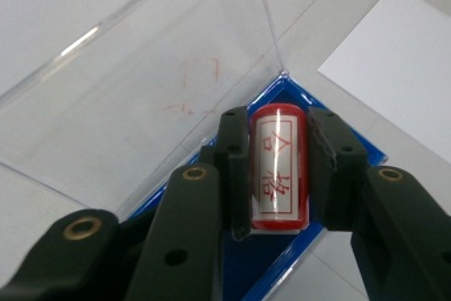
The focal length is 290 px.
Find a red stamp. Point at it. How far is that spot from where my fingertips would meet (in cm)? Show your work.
Where the fingertips would meet: at (270, 146), depth ≈ 10.8 cm
Red stamp: at (279, 174), depth ≈ 10.3 cm
Forward = object depth - fingertip depth = 10.3 - 10.8 = -0.5 cm
Right of the fingertips ≈ 0.3 cm
Down from the fingertips ≈ 1.0 cm
Total distance = √(forward² + right² + down²) = √((-0.5)² + 0.3² + 1.0²) = 1.2 cm
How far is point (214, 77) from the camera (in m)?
0.20
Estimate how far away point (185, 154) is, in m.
0.19
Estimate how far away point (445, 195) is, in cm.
18.0
